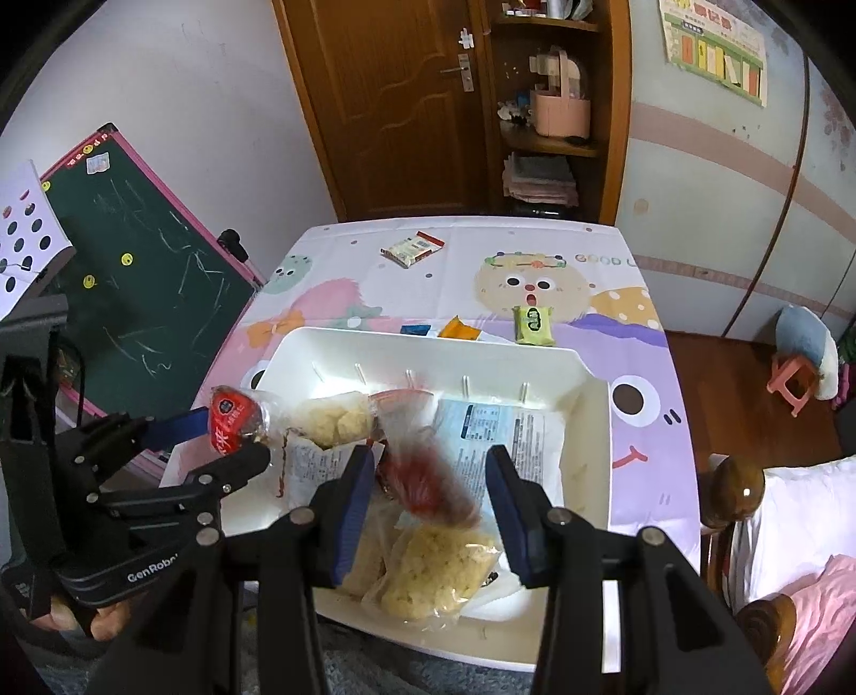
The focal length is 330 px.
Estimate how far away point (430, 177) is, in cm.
144.3
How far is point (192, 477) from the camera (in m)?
0.115
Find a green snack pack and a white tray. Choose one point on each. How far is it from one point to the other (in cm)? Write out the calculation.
Green snack pack: pixel (530, 319), depth ≈ 37.8 cm
White tray: pixel (316, 363), depth ≈ 35.7 cm
Difference across the image ≈ 25.6 cm
Depth difference = 37.8 - 35.7 = 2.1 cm
Straight-line distance = sqrt(difference across the image^2 + depth difference^2) = sqrt(25.6^2 + 2.1^2) = 25.7 cm
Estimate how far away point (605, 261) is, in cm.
45.4
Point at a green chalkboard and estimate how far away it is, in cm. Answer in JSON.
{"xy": [165, 300], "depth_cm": 52.3}
